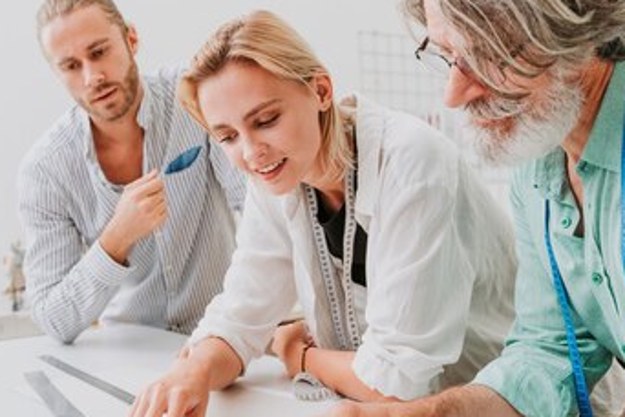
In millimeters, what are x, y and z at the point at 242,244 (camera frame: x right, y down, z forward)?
(-125, 63, 1589)

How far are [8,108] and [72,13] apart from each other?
1.09 metres

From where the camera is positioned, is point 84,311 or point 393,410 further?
point 84,311

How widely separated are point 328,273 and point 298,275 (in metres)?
0.06

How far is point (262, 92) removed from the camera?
1.36m

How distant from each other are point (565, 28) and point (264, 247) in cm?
76

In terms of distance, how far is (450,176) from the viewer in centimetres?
135

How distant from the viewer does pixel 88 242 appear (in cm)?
209

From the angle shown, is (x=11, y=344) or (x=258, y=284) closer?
(x=258, y=284)

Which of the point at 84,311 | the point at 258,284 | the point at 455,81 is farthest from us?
the point at 84,311

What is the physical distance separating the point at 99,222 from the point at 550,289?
1215mm

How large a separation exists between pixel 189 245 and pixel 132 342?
0.91ft

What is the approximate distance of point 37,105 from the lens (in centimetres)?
292

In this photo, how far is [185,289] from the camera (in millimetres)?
2063

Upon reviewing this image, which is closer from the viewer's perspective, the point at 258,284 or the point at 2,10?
the point at 258,284

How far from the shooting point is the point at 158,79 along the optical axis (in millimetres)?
2101

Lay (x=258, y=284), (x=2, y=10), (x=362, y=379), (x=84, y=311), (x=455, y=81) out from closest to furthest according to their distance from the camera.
(x=455, y=81) → (x=362, y=379) → (x=258, y=284) → (x=84, y=311) → (x=2, y=10)

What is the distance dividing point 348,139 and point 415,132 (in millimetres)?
116

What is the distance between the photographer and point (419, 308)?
126 centimetres

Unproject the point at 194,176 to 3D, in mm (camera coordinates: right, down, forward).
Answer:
(-270, -73, 2036)

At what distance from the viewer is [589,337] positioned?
44.8 inches

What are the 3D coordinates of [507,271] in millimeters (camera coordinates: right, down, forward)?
(322, 104, 1474)

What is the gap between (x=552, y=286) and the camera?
1.14m
